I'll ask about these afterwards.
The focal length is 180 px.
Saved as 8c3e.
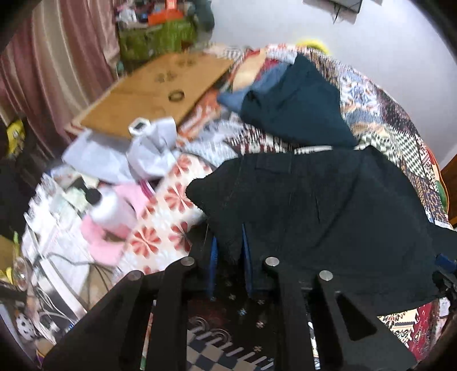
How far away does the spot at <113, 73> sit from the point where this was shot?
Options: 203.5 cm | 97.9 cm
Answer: 97.9 cm
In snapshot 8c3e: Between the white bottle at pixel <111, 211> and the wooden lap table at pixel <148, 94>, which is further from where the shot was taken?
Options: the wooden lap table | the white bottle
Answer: the wooden lap table
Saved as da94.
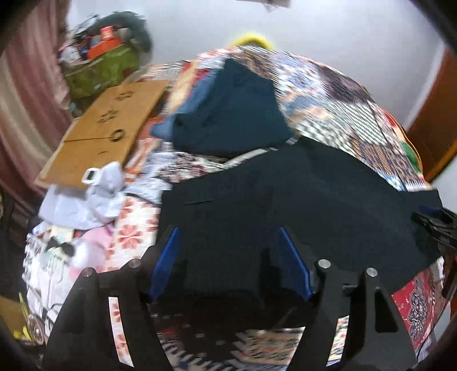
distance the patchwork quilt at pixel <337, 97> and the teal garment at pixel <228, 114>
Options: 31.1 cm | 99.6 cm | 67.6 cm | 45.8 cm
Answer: 45.8 cm
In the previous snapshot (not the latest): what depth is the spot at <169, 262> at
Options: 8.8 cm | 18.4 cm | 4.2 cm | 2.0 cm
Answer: 18.4 cm
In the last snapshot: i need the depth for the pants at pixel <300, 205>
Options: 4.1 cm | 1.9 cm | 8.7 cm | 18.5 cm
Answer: 18.5 cm
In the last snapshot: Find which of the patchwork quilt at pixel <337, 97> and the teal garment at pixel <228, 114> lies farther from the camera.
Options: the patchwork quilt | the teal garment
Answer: the patchwork quilt
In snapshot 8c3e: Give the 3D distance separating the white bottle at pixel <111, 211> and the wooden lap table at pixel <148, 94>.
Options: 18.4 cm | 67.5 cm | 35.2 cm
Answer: 35.2 cm
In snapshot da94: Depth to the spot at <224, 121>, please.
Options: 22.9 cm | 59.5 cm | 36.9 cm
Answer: 36.9 cm
